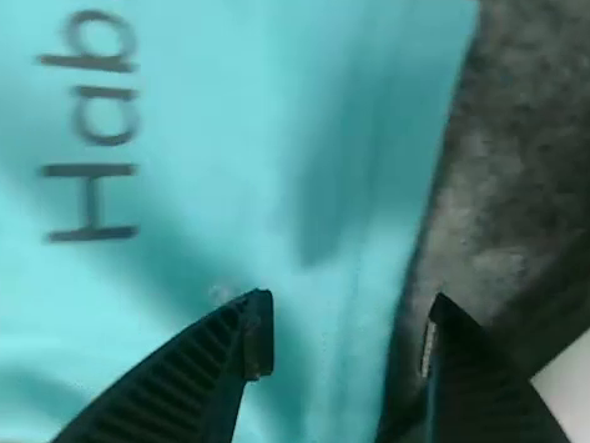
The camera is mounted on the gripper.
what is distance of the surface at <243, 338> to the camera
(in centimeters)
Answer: 11.7 cm.
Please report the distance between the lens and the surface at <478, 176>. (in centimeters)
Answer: 12.6 cm.
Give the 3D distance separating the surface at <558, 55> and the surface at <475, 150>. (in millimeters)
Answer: 25 mm.
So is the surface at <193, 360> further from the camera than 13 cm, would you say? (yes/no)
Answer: No.
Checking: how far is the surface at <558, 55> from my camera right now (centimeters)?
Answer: 11.0 cm.
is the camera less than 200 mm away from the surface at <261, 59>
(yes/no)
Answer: Yes.
